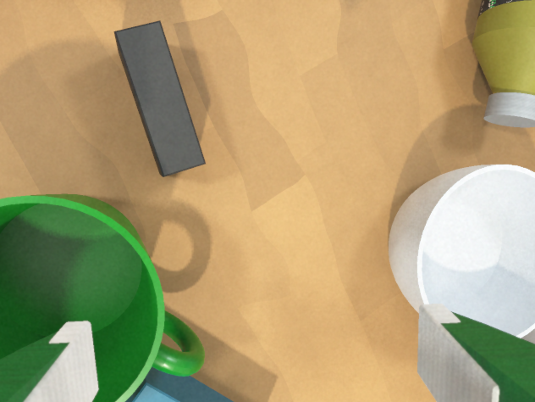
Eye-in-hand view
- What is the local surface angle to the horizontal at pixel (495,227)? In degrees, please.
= 0
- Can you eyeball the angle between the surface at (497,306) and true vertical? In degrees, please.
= 13
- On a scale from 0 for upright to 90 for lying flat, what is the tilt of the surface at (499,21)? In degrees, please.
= 14
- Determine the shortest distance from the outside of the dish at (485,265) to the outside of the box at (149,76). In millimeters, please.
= 121
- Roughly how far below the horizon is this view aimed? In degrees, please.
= 73
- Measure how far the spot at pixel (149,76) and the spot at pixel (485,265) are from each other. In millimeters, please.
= 248
